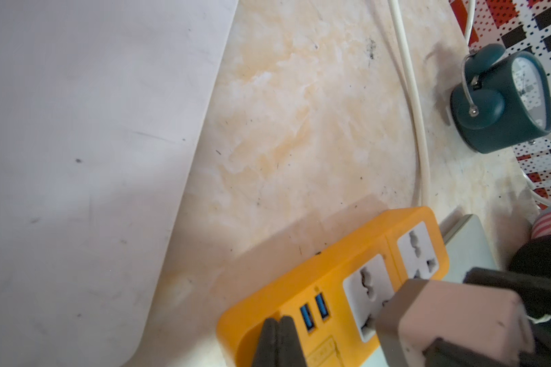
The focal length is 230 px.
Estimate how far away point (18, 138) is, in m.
0.081
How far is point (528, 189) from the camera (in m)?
0.337
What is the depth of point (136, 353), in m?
0.100
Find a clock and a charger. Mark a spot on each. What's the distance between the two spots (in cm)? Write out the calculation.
Clock: at (502, 106), depth ≈ 21.7 cm
Charger: at (332, 293), depth ≈ 11.5 cm
Offset in the image plane ≈ 22.7 cm
Depth offset = 21.7 - 11.5 = 10.2 cm
Straight-line distance = √(offset in the image plane² + depth offset²) = √(22.7² + 10.2²) = 24.9 cm
